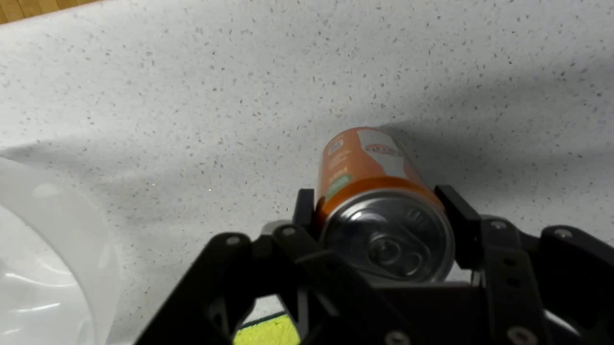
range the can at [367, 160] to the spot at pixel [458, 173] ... 153 millimeters
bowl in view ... true
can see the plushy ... false
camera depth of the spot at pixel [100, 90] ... 261 millimeters
